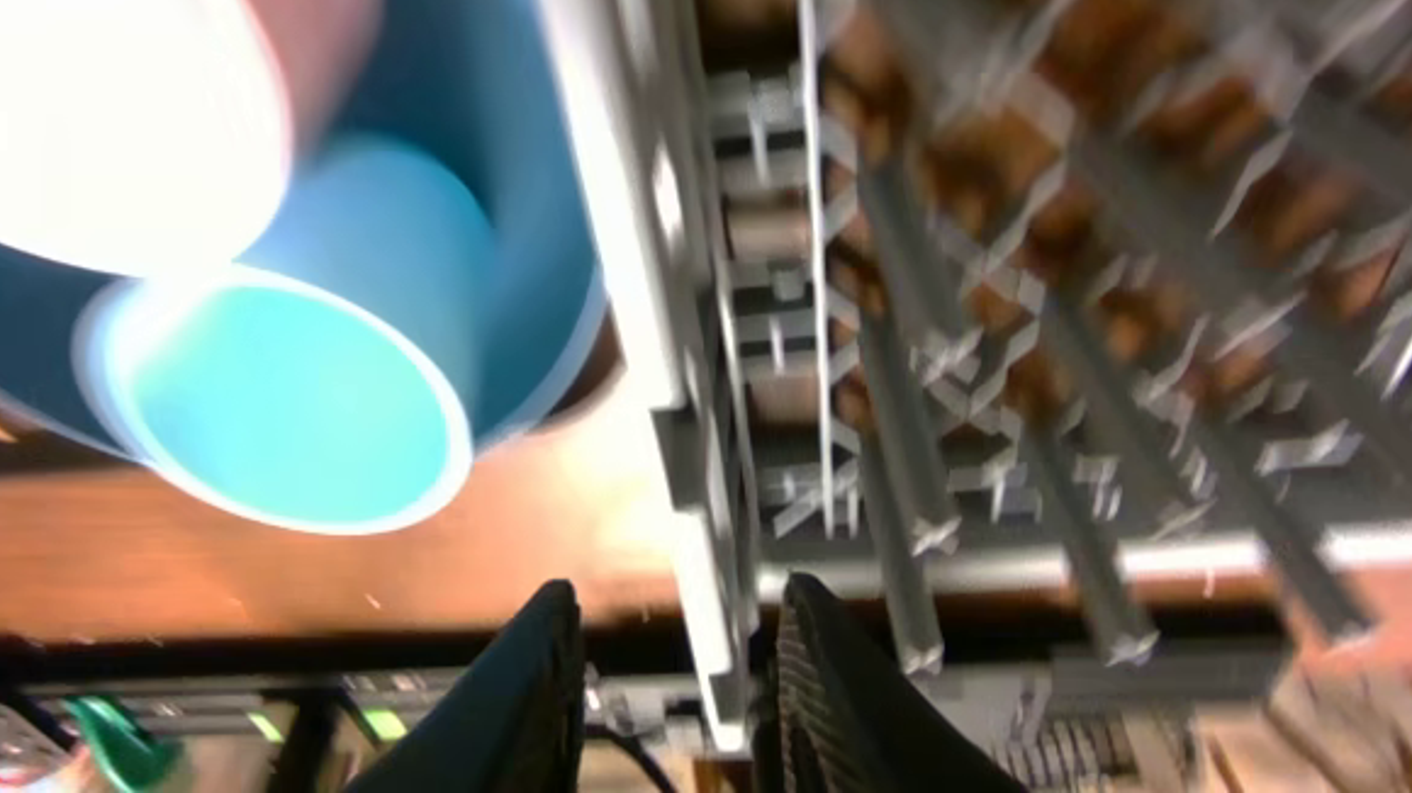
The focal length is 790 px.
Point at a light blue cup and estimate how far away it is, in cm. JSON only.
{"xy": [276, 370], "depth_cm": 19.6}
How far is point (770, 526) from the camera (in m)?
0.298
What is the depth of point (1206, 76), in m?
0.192
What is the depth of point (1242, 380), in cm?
24.4
